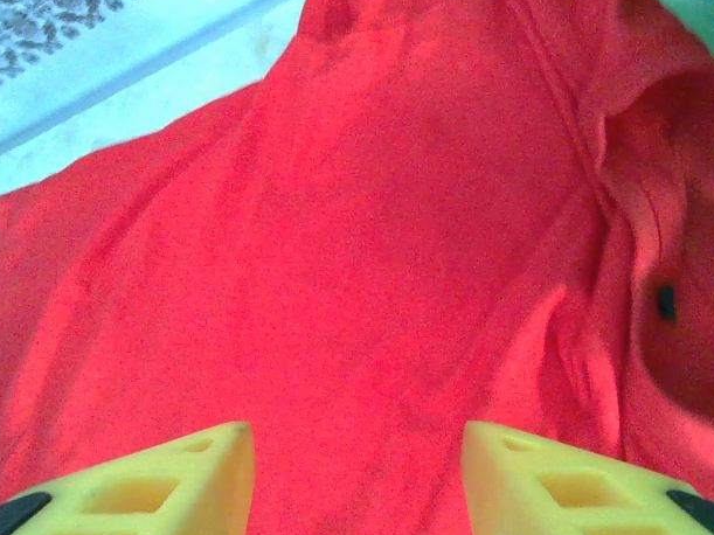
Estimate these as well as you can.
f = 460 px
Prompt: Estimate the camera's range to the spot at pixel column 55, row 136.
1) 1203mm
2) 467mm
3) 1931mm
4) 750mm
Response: 2) 467mm

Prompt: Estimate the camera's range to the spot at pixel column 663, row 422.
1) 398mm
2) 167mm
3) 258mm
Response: 2) 167mm

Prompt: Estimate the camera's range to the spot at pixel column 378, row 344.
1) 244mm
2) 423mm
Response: 1) 244mm

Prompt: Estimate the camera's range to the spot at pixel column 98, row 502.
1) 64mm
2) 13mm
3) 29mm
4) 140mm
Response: 1) 64mm

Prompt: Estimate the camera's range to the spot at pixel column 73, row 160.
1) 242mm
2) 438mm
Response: 2) 438mm

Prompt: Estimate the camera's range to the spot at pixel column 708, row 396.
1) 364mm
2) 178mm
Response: 2) 178mm

